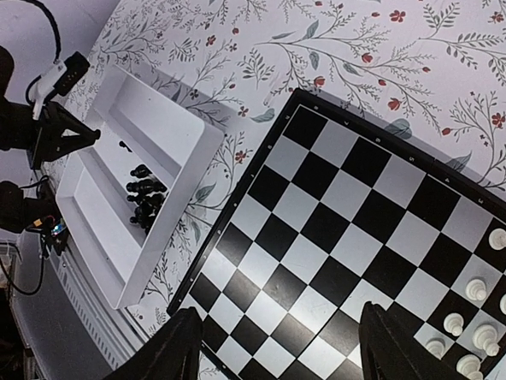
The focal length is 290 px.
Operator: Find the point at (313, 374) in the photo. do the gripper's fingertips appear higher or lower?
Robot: The gripper's fingertips are higher in the photo.
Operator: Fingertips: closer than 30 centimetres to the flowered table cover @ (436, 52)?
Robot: Yes.
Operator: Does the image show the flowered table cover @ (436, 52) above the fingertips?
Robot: Yes.
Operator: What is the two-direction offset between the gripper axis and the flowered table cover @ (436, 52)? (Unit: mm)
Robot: In the tool frame, pointing the fingers straight at the flowered table cover @ (436, 52) calls for a shift of 150 millimetres to the right and 91 millimetres up.
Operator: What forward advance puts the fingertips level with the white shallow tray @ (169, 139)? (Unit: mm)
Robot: Along where the gripper points, the separation between its tips and the white shallow tray @ (169, 139) is 272 millimetres.
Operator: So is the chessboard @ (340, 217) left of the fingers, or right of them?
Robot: The lateral correction needed for the chessboard @ (340, 217) is to the right.
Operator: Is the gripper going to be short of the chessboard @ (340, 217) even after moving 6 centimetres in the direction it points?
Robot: Yes.
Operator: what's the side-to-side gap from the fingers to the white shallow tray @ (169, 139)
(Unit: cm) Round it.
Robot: To be in line with the white shallow tray @ (169, 139), the fingertips should slide 13 centimetres to the left.
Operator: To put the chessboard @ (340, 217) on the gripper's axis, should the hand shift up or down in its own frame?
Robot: For pointing at the chessboard @ (340, 217), the required vertical shift in the gripper frame is down.
